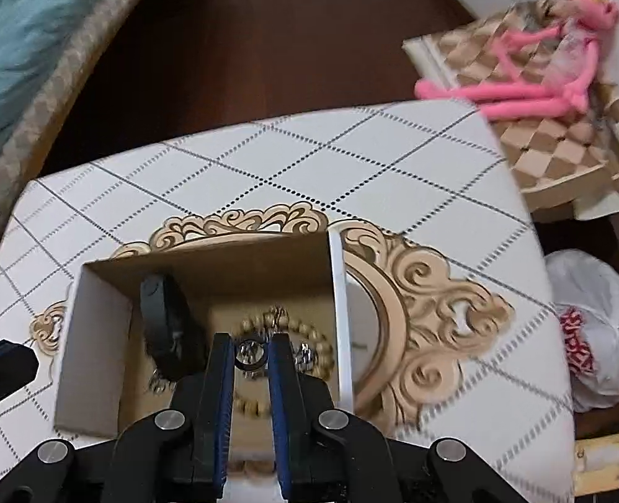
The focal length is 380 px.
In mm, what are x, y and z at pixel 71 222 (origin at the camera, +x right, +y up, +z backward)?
(-258, 32, -360)

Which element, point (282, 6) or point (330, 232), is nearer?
point (330, 232)

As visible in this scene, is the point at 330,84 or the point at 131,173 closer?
the point at 131,173

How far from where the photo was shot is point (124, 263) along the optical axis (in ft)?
0.783

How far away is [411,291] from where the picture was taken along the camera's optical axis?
26.3cm

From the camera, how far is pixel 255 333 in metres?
0.261

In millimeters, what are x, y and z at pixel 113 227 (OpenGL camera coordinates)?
(-193, 24, -343)

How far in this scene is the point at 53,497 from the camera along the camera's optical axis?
0.046 meters

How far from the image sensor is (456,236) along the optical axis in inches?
10.87

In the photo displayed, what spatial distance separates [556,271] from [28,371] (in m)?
0.731

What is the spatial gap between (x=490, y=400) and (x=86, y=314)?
279 millimetres

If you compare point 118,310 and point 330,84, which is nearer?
point 118,310

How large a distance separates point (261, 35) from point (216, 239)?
1283 mm

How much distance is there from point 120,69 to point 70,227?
142.6 cm

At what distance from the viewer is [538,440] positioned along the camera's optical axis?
0.196m

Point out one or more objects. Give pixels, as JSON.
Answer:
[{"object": "small dark ring", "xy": [251, 353]}]

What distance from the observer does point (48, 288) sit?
1.053ft

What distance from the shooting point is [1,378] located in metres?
0.114
